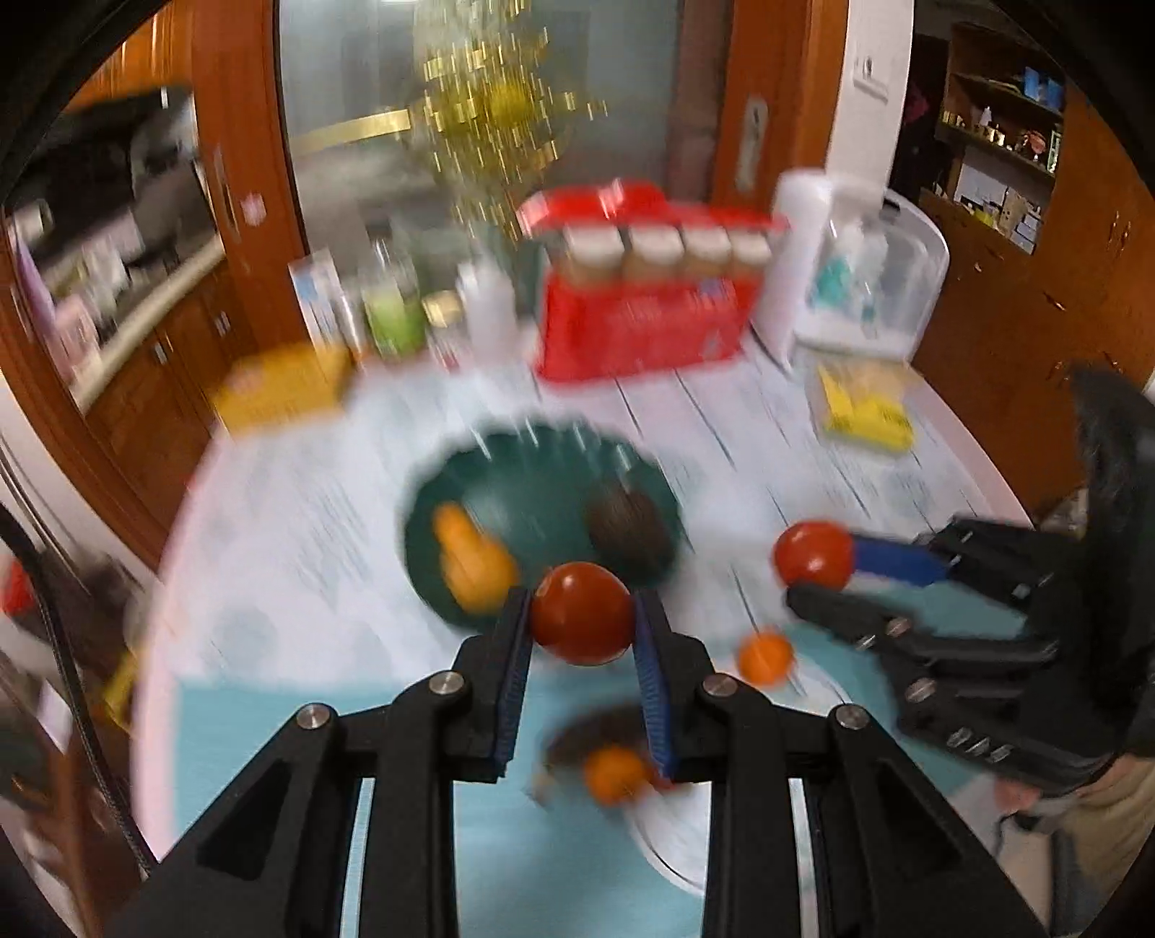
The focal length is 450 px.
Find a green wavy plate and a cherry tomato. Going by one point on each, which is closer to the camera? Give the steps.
Green wavy plate: at (527, 480), depth ≈ 41.8 cm
Cherry tomato: at (579, 610), depth ≈ 10.5 cm
Compare the depths: 10.5 < 41.8
Closer: cherry tomato
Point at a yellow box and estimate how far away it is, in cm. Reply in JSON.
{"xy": [282, 385], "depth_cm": 45.3}
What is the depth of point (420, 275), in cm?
49.0
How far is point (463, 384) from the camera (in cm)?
52.2
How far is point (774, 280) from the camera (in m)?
0.504
